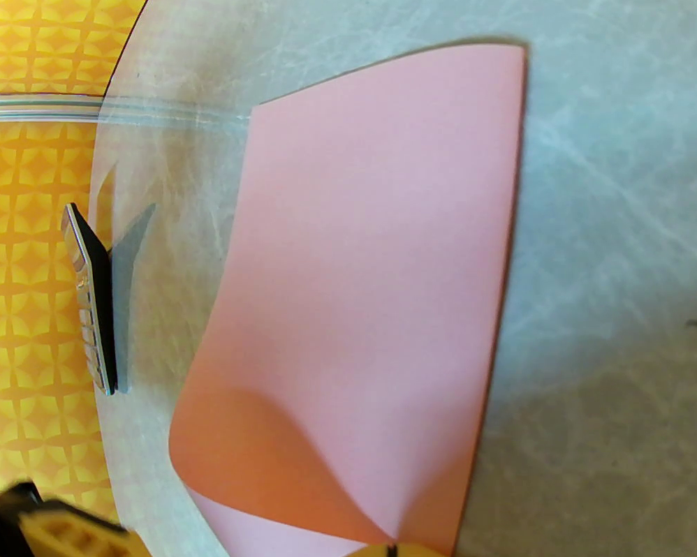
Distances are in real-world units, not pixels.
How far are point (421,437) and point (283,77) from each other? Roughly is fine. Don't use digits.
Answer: Eleven centimetres
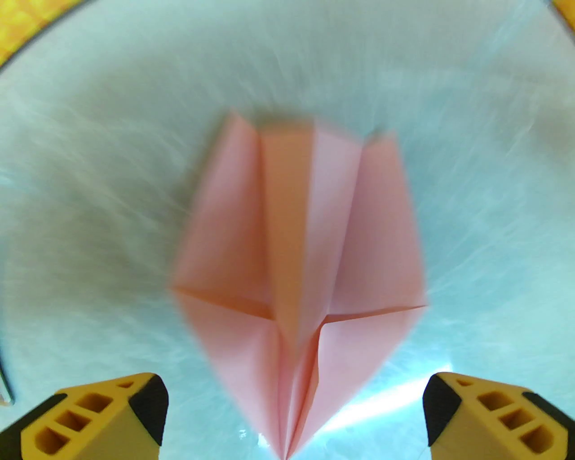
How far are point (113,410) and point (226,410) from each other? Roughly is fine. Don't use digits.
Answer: Eleven centimetres
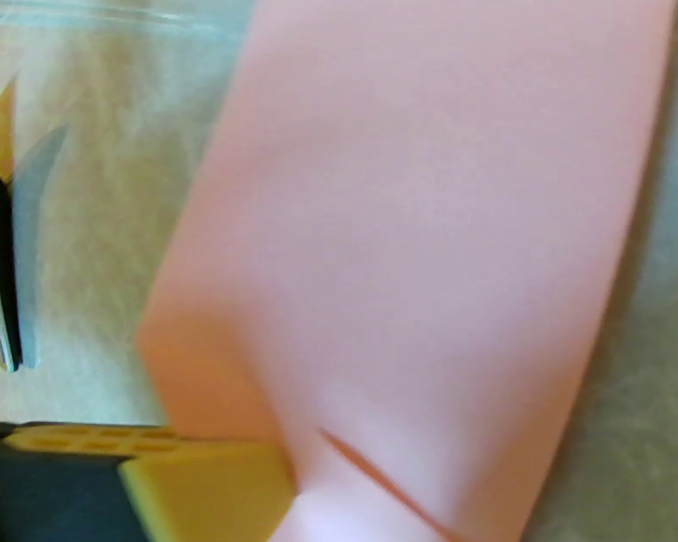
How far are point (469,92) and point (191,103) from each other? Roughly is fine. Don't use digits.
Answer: Nine centimetres
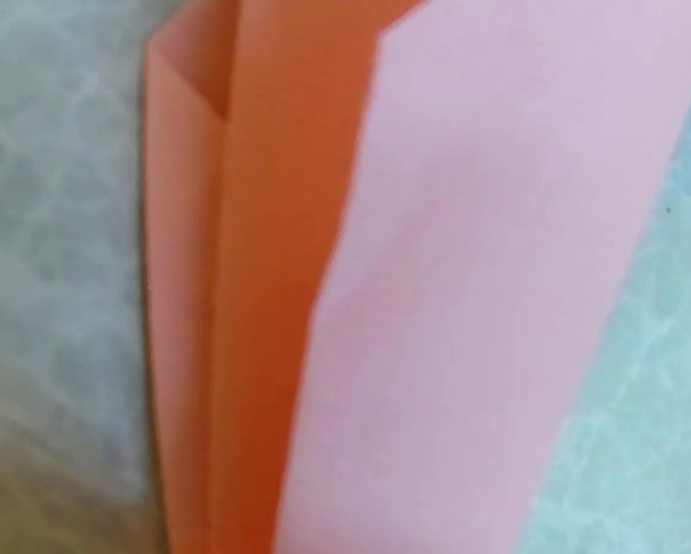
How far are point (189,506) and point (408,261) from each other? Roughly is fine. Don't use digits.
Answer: Three centimetres
